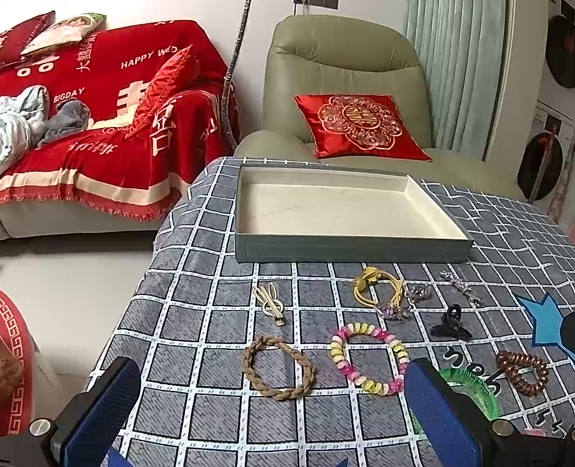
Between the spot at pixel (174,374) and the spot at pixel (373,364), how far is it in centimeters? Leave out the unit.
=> 15.5
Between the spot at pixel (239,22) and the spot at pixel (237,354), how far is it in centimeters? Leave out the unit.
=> 178.5
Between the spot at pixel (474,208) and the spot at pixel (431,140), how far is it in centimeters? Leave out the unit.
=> 103.4
